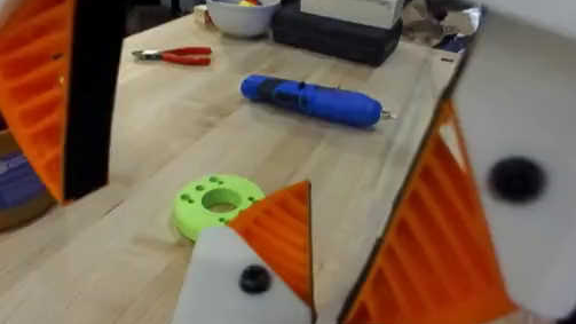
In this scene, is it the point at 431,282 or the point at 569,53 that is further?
the point at 431,282

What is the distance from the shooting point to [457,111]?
0.098 m

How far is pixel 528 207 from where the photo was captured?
0.097m

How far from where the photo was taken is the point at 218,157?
504 millimetres

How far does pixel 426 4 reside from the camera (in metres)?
1.056

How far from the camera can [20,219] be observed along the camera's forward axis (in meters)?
0.383

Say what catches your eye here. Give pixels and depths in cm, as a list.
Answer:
- screwdriver [312, 99]: 58.2 cm
- white bowl [239, 8]: 80.5 cm
- green disc [219, 203]: 42.6 cm

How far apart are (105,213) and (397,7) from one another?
64.5cm

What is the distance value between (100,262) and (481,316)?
323mm

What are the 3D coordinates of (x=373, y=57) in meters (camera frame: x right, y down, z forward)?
(0.161, -0.195, 0.784)

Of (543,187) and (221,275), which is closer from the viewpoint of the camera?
(543,187)

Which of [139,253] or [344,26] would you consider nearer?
[139,253]

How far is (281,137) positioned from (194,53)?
0.310 meters

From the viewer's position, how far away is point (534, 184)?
95mm

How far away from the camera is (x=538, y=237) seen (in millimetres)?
99

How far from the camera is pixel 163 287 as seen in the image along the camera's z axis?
0.341 metres

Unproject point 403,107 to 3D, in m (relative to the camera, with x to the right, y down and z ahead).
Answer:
(0.184, -0.087, 0.659)

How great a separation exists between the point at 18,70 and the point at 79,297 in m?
0.235
